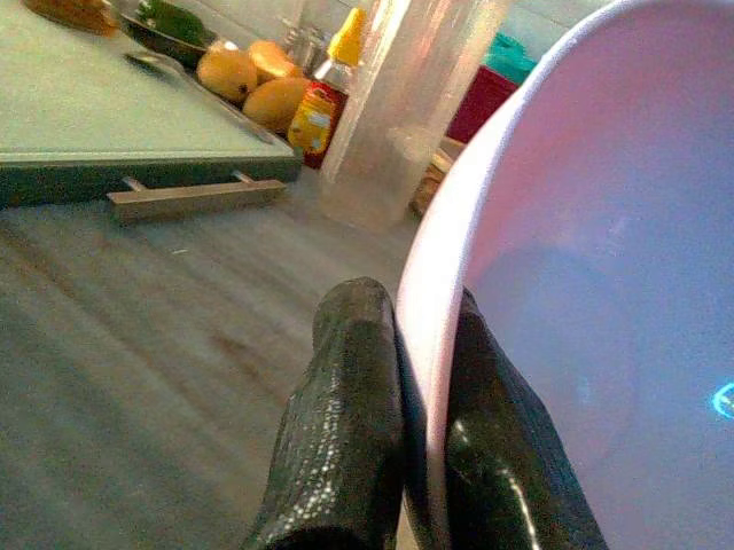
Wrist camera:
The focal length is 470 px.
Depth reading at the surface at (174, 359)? 7.8 inches
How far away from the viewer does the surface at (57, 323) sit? 7.4 inches
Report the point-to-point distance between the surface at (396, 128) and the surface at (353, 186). 2.4 inches
